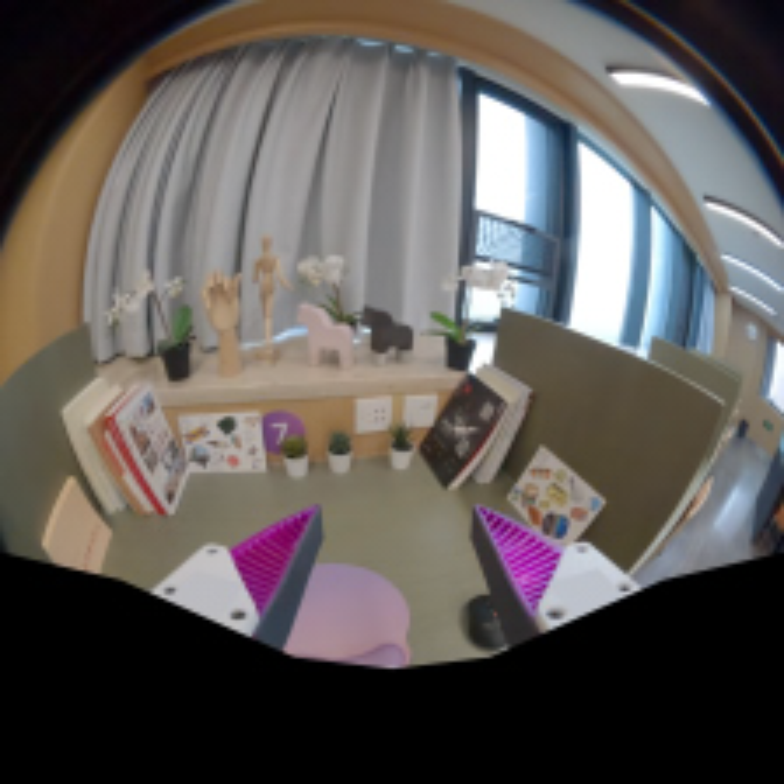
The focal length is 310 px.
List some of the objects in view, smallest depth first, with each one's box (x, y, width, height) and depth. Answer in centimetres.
1. black computer mouse: [466, 595, 42, 56]; 32.0 cm
2. white book: [116, 385, 73, 129]; 49.6 cm
3. sticker sheet: [508, 448, 98, 98]; 54.4 cm
4. wooden hand model: [203, 273, 39, 105]; 58.0 cm
5. white potted orchid: [105, 270, 87, 112]; 58.4 cm
6. sticker sheet: [178, 413, 88, 59]; 62.9 cm
7. white book: [472, 364, 60, 119]; 65.0 cm
8. small potted plant: [280, 434, 28, 46]; 67.2 cm
9. wooden mannequin figure: [252, 234, 42, 126]; 70.2 cm
10. black book: [420, 374, 88, 116]; 70.4 cm
11. small potted plant: [329, 430, 25, 42]; 71.1 cm
12. pink horse figurine: [298, 304, 56, 64]; 71.9 cm
13. white potted orchid: [298, 256, 62, 73]; 72.4 cm
14. small potted plant: [388, 424, 25, 45]; 75.3 cm
15. black horse figurine: [360, 308, 53, 49]; 76.8 cm
16. white potted orchid: [430, 262, 84, 109]; 77.7 cm

